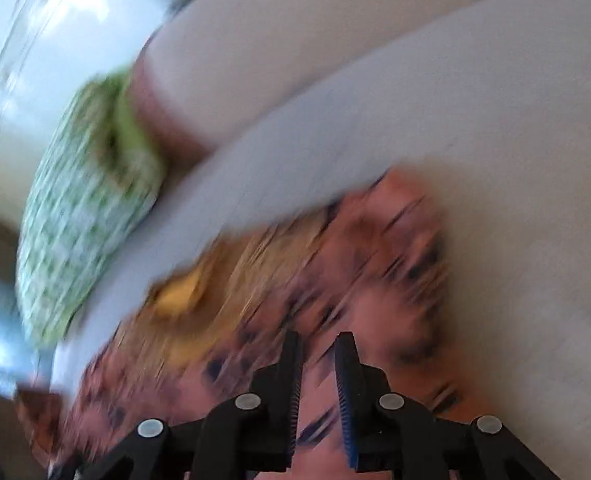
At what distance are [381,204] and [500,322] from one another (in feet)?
0.363

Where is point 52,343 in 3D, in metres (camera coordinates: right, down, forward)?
(-0.573, 0.237, 0.558)

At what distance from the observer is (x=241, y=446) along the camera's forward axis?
6.2 centimetres

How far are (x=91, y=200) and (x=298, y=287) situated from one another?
1.317ft

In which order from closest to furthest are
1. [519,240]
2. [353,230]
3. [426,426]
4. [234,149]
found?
[426,426] < [519,240] < [353,230] < [234,149]

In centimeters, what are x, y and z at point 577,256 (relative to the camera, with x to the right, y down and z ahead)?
(16.8, 0.9, 13.5)

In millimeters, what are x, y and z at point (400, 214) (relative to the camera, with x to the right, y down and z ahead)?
(68, -17, 200)

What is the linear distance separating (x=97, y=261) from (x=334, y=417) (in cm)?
50.2

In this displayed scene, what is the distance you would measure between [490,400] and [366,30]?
16.92 inches

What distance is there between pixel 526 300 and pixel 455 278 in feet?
0.163

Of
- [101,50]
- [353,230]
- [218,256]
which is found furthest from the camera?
[101,50]

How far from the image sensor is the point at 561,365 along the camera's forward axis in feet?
0.386

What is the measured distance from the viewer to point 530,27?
0.707ft

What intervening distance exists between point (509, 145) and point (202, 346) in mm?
299

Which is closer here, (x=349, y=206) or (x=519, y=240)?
(x=519, y=240)

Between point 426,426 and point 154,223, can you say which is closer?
point 426,426

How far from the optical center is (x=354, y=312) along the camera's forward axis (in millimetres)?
177

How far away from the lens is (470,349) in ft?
0.513

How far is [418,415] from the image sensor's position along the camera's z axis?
0.067 m

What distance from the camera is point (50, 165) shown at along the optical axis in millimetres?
463

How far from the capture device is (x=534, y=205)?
6.57 inches

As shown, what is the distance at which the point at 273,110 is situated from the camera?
442 mm

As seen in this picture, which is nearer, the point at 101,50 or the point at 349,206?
the point at 349,206
